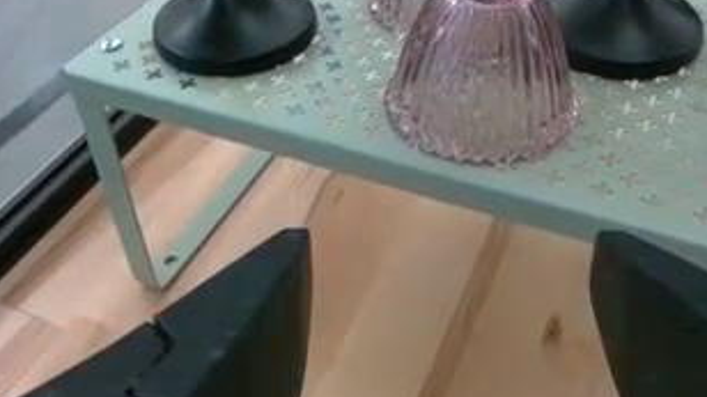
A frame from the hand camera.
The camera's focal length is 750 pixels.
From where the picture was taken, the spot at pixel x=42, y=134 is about 184.0 cm away.
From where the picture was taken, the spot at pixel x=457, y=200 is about 25.2 cm away.
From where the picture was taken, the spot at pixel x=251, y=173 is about 44.9 cm away.
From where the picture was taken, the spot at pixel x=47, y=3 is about 229.8 cm away.
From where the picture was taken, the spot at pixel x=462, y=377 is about 34.9 cm away.
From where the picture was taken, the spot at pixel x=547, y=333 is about 36.2 cm away.
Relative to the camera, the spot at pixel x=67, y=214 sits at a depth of 43.7 cm.
